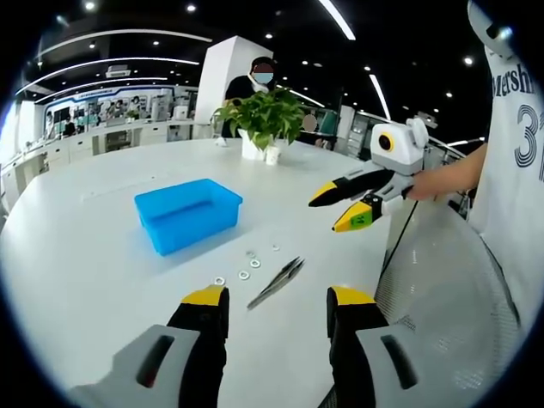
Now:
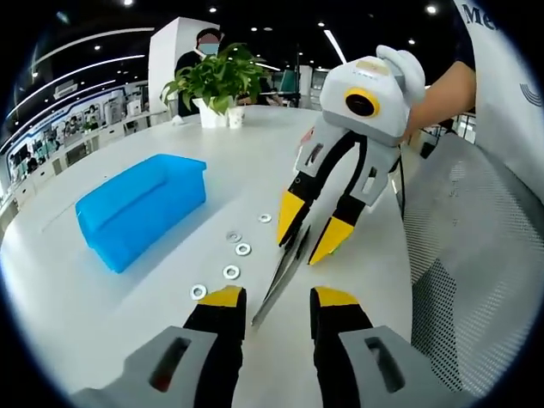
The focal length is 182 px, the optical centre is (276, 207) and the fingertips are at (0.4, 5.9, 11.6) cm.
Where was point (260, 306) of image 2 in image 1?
[255, 297]
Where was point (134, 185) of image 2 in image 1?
[182, 197]
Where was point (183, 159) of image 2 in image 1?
[225, 190]
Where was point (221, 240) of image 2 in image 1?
[241, 254]
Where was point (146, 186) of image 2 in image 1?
[191, 201]
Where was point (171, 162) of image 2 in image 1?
[215, 189]
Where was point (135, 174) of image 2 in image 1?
[185, 190]
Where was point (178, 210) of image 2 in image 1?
[215, 227]
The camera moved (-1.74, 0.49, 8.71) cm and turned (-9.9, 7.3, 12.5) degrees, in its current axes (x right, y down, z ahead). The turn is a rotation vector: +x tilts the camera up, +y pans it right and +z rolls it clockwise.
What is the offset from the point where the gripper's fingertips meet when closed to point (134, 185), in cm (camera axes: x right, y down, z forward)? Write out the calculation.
Same point in image 1: (182, 197)
Lens distortion: too large to triangulate
Depth ≈ 21.2 cm
Right of the camera ≈ -21.5 cm
Down from the camera ≈ -3.4 cm
From the fingertips = (right, down, depth) − fingertips = (-21.5, -3.4, 21.2) − (0.4, 5.9, 11.6) = (-21.9, -9.3, 9.6) cm
Is that point where the fingertips would close? no
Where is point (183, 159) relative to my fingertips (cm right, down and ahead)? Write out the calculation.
Same point in image 1: (225, 190)
Lens distortion: too large to triangulate
Depth ≈ 21.9 cm
Right of the camera ≈ -12.7 cm
Down from the camera ≈ -6.6 cm
From the fingertips = (right, down, depth) − fingertips = (-12.7, -6.6, 21.9) − (0.4, 5.9, 11.6) = (-13.1, -12.5, 10.3) cm
Is that point where the fingertips would close? no
